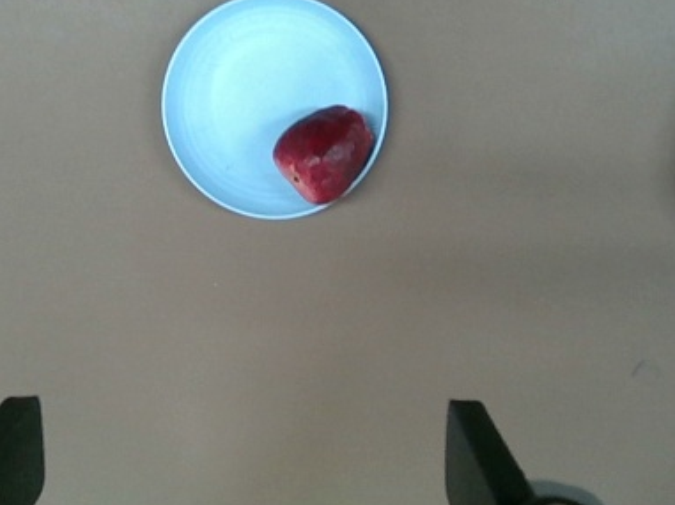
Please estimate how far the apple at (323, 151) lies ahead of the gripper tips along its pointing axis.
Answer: 40.3 cm in the pointing direction.
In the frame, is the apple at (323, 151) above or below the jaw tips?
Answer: In the frame, the apple at (323, 151) is above the jaw tips.
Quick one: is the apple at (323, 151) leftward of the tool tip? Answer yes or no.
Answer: no
